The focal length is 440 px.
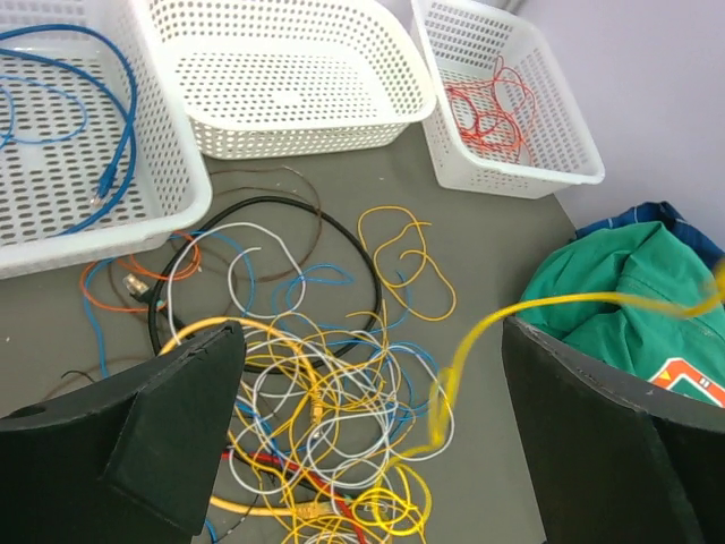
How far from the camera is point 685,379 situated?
46.8 cm

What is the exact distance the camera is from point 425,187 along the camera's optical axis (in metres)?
0.64

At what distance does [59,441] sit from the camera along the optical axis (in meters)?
0.06

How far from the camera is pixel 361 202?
58.2 centimetres

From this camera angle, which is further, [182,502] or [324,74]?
[324,74]

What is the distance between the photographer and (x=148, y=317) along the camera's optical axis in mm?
415

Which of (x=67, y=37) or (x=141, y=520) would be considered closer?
(x=141, y=520)

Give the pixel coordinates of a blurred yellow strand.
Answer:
(566, 299)

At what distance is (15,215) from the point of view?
1.341 ft

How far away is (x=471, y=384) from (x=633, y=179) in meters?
0.43

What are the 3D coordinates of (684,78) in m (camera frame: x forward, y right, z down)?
(0.597, 0.432, -0.265)

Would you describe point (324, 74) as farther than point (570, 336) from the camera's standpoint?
Yes

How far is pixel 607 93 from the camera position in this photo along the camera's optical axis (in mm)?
684

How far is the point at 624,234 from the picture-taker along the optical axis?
20.55 inches

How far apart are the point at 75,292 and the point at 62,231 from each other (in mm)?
63

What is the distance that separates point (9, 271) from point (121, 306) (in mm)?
90

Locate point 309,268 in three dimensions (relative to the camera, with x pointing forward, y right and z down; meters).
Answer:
(0.509, -0.067, -0.005)

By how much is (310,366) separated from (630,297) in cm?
36.5
